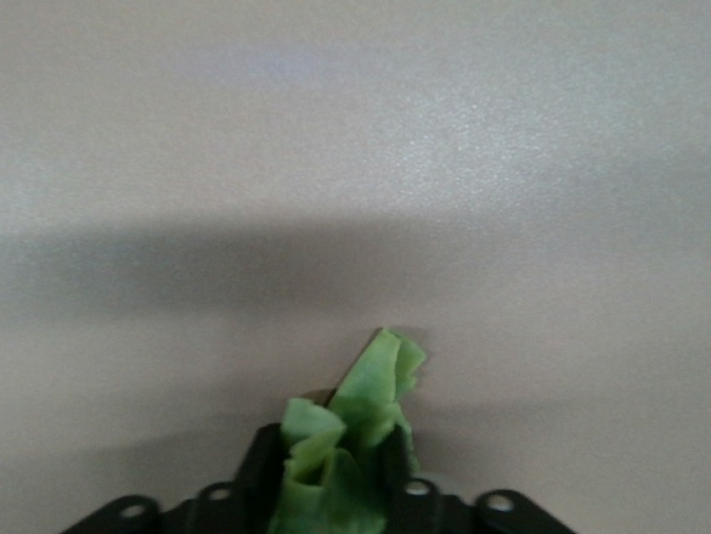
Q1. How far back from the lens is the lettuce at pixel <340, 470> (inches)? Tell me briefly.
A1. The camera is 5 inches from the lettuce at pixel <340, 470>.

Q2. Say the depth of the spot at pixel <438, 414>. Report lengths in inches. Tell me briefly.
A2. 6 inches.

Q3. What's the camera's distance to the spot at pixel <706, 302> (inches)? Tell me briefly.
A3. The camera is 6 inches from the spot at pixel <706, 302>.

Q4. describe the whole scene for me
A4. A black two-fingered gripper at the bottom of the frame is holding a crumpled, leafy green item. Behind it is a plain greyish-beige surface with soft shadows and a bright sheen toward the upper right. Nothing else is in view.

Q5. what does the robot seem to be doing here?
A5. It seems to be picking up or moving something held between its gripper fingers over a plain surface.

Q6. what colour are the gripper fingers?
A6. Black

